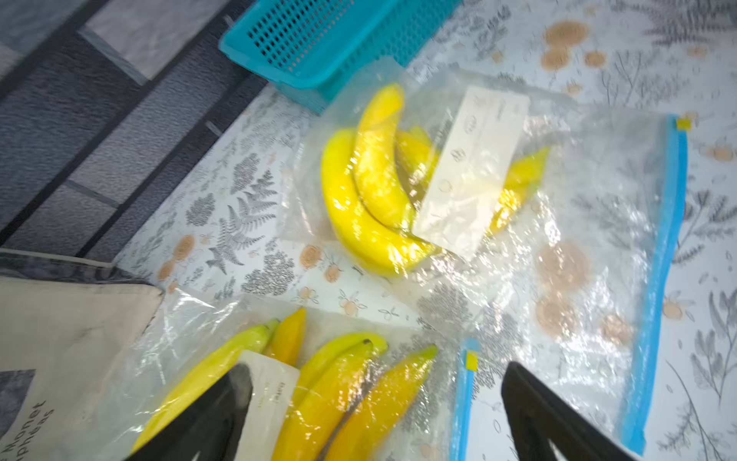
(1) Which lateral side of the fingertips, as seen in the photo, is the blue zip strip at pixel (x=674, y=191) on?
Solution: right
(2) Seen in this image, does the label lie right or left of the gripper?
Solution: right
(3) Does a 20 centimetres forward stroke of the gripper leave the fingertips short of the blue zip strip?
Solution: no
